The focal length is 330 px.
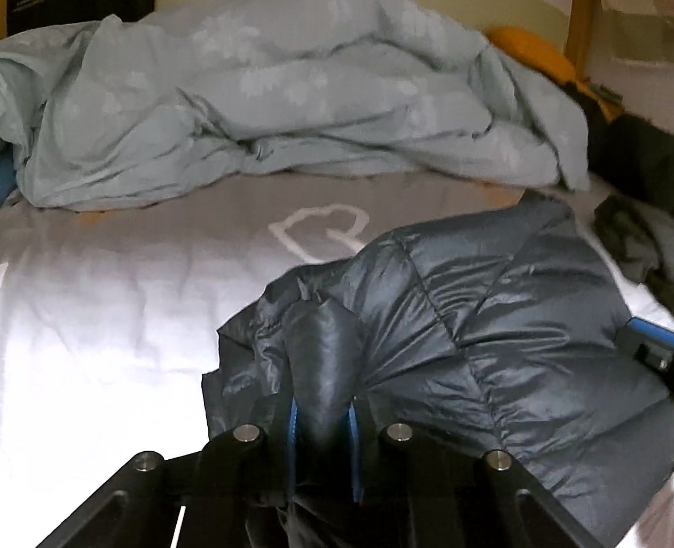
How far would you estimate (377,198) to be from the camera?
421 millimetres

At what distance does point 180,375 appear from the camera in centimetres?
19.1

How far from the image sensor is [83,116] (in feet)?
1.143

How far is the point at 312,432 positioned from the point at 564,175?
0.701 m

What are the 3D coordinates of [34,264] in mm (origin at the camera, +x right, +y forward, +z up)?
(-320, 239, 14)

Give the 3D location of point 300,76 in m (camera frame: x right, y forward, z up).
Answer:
(-0.045, 0.386, 0.269)

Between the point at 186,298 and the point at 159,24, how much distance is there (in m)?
0.527

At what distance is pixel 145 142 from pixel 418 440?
0.418 m

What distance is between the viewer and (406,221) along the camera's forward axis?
15.11 inches

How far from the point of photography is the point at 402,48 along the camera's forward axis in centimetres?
50.5

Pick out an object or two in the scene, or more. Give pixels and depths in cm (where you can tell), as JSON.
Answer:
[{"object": "bed", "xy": [78, 357], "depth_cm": 17.7}, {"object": "dark quilted puffer jacket", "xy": [505, 314]}]

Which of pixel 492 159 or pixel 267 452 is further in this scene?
pixel 492 159

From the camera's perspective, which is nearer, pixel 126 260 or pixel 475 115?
pixel 126 260

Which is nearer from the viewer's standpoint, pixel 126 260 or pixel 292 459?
pixel 292 459

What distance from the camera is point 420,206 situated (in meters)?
0.414

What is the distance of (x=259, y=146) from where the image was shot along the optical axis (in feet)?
1.426

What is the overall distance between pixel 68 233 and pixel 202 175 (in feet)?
0.610

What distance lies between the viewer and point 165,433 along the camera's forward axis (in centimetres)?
15.8
